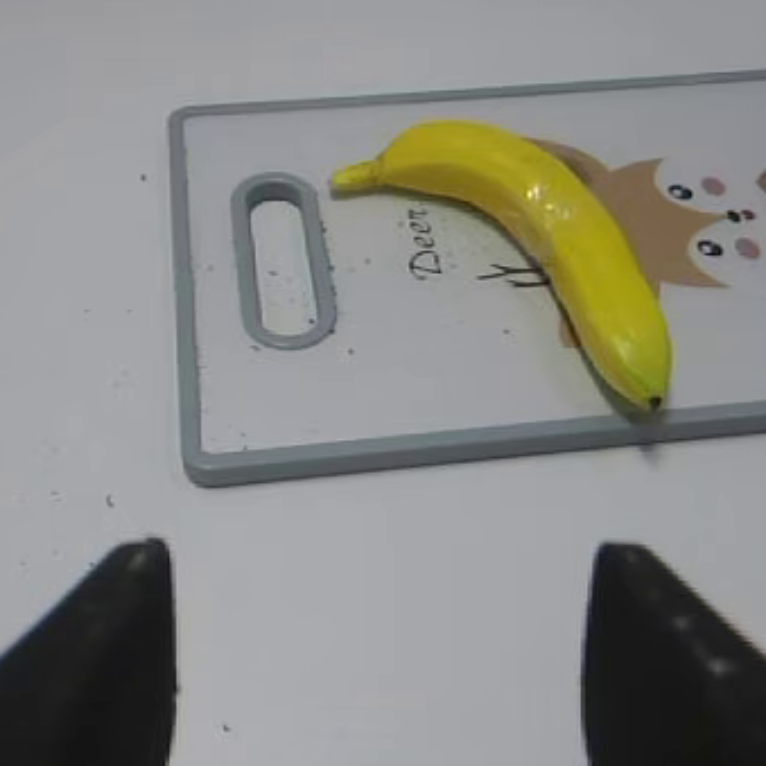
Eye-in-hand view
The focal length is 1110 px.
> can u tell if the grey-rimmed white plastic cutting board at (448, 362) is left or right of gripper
The grey-rimmed white plastic cutting board at (448, 362)? right.
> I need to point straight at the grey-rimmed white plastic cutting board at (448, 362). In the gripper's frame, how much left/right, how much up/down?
Move the gripper 3.2 cm right and 10.0 cm down.
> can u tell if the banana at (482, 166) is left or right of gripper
The banana at (482, 166)? right.
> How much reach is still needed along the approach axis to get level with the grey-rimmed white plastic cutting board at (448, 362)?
It's 32.4 cm.
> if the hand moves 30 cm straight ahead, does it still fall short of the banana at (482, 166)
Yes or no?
yes
